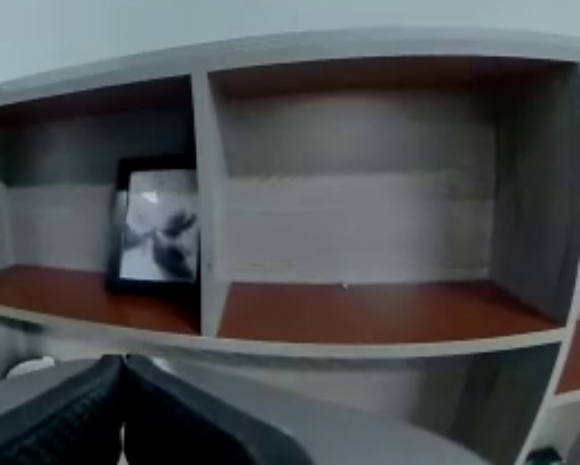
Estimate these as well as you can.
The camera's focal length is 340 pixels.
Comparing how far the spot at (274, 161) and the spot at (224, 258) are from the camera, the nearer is the spot at (224, 258).
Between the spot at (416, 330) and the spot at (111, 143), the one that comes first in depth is the spot at (416, 330).
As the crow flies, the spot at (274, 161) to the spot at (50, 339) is thirty-nine centimetres.
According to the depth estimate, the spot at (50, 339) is forty centimetres from the camera.
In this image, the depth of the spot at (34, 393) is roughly seven centimetres.
